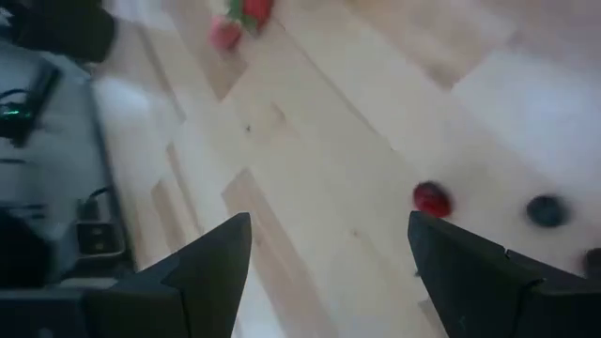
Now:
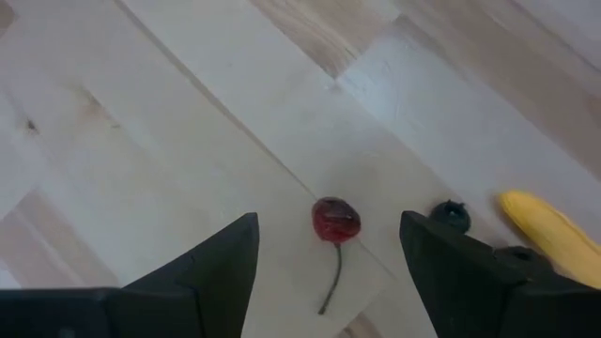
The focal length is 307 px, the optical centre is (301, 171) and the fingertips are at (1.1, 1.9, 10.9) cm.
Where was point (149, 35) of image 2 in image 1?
[319, 70]
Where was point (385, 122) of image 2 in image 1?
[489, 123]
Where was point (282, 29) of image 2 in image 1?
[408, 57]
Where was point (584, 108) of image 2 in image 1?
out of view
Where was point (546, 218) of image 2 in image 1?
out of view
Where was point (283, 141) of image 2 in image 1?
[406, 138]
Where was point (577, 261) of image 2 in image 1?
out of view
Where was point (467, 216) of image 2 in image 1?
[562, 209]
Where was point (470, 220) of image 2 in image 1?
[565, 213]
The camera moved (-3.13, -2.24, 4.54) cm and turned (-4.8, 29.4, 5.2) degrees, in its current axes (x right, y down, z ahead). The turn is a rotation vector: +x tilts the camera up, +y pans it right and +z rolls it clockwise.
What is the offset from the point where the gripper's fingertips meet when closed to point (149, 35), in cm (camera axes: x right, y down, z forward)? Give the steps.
In image 1: (319, 70)
Lens distortion: small, but the shift is too small to rely on once the turn is undone
Depth ~ 15.1 cm
Right of the camera ~ -7.6 cm
Down from the camera ~ -6.8 cm
Offset = (right, down, depth) - fingertips = (-7.6, -6.8, 15.1) - (1.1, 1.9, 10.9) = (-8.7, -8.7, 4.2) cm
Between the fingers? no
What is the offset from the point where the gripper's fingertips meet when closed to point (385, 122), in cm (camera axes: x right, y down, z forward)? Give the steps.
In image 1: (489, 123)
Lens distortion: small
Corrected for the turn = (489, 123) rotated by (4.8, -29.4, -5.2) degrees = (308, 97)
Shift in x = 308 - 385 = -77 px
Pixels from centre = 308 - 301 = 7 px
Depth = (focal length * move right - pixels from centre * move ahead) / shift = (307 * (-3.13) - 7 * 4.54) / (-77) = (-960.91 - 31.78) / (-77) = -992.69 / (-77) = 12.9 cm
Right of the camera = (x - centre x) * depth / focal length = (385 - 301) * 12.9 / 307 = 3.5 cm
Down from the camera = (y - centre y) * depth / focal length = (122 - 171) * 12.9 / 307 = -2.1 cm
Offset = (right, down, depth) - fingertips = (3.5, -2.1, 12.9) - (1.1, 1.9, 10.9) = (2.4, -4.0, 2.0) cm
Between the fingers? no
